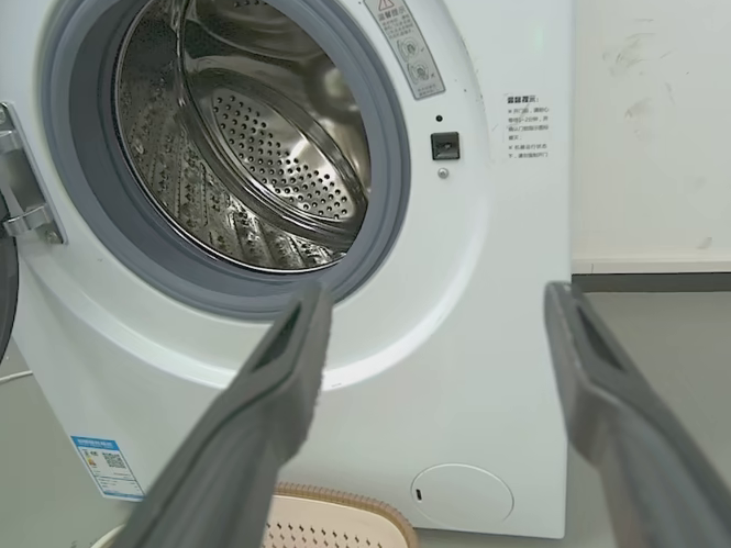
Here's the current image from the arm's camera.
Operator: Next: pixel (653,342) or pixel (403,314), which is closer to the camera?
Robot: Pixel (403,314).
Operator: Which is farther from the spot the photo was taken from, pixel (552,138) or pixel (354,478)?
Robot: Pixel (354,478).
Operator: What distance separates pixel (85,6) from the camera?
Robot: Approx. 45.9 cm.
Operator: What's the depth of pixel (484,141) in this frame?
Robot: Approx. 40.9 cm.
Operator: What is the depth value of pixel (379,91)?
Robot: Approx. 42.0 cm.
